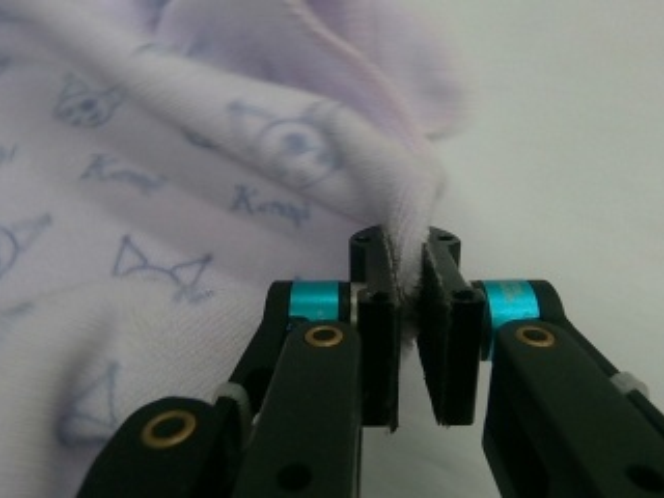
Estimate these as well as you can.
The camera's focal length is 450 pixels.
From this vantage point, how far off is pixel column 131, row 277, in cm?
Roughly 11.7 centimetres.
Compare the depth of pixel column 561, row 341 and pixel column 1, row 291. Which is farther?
Pixel column 1, row 291 is more distant.
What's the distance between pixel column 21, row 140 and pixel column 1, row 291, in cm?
About 5.5 centimetres apart.
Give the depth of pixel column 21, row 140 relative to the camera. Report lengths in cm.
14.6 centimetres, roughly.
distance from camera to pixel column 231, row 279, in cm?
The camera is 11.3 centimetres from pixel column 231, row 279.
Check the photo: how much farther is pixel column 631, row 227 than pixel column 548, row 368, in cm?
6.9 centimetres more distance.
